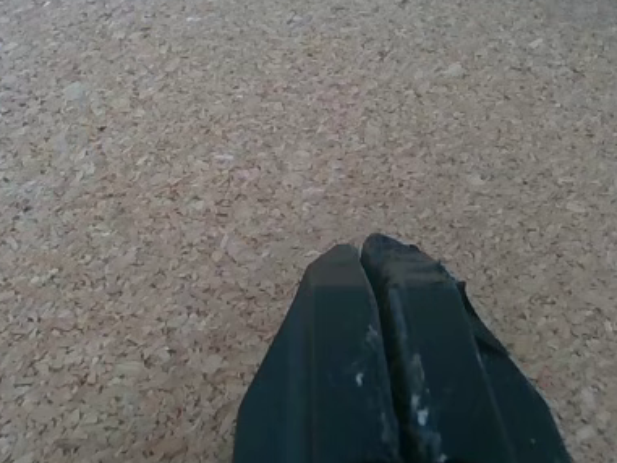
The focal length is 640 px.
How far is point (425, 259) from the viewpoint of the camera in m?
0.092

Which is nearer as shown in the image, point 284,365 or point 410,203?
point 284,365

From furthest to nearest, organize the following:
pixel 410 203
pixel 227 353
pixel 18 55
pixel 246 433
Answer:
pixel 18 55, pixel 410 203, pixel 227 353, pixel 246 433

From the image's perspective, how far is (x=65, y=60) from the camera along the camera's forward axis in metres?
0.145

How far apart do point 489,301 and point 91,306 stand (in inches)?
2.61

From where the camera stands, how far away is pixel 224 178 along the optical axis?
0.405 ft

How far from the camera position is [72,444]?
0.091m

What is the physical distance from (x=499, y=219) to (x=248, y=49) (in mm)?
72

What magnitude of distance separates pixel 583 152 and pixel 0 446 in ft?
0.388

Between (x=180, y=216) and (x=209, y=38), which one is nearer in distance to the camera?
(x=180, y=216)

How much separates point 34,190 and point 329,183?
2.21 inches

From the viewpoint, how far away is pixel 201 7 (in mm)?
161

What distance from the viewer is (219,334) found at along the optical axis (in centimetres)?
10.2

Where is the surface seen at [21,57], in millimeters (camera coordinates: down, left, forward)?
(-41, 67, 145)

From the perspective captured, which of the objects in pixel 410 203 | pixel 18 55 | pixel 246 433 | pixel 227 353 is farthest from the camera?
pixel 18 55

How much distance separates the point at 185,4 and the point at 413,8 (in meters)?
0.059

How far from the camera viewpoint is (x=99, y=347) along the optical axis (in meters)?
0.100

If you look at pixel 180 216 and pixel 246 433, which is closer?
pixel 246 433

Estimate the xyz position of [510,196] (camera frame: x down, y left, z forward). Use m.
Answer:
(-0.007, -0.039, 0.122)

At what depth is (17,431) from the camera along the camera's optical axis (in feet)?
0.302

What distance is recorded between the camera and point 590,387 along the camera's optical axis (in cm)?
9.8

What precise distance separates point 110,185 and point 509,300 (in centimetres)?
7.6

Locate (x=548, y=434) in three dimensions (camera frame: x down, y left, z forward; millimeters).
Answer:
(21, -24, 65)
